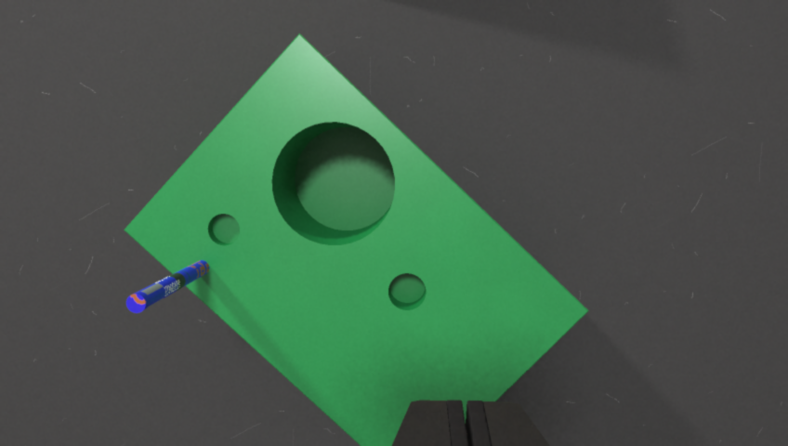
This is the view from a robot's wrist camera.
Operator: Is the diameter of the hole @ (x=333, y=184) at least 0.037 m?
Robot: Yep.
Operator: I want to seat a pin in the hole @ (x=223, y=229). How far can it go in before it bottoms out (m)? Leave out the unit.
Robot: 0.006
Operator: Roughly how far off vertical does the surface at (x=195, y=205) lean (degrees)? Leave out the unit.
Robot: 90
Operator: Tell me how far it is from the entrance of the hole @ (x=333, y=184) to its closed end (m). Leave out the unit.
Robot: 0.051
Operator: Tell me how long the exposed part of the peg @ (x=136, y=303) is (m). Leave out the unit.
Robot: 0.064
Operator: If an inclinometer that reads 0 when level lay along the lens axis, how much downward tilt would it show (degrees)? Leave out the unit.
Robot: 83
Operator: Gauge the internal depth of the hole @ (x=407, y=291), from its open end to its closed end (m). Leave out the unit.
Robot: 0.013
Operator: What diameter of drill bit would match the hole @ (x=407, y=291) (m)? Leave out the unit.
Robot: 0.017
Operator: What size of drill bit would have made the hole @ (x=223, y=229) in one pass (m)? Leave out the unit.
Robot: 0.014
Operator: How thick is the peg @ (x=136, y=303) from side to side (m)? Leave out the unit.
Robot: 0.007
